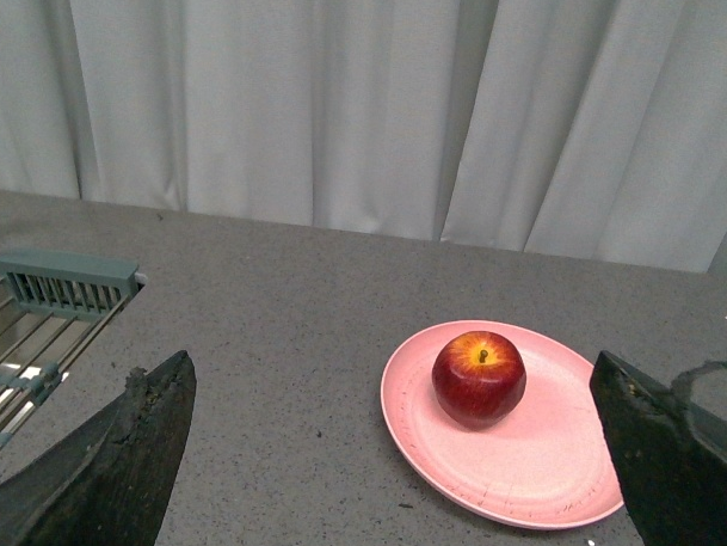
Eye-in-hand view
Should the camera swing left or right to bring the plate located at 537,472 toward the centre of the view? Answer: right
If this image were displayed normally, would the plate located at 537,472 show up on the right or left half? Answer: right
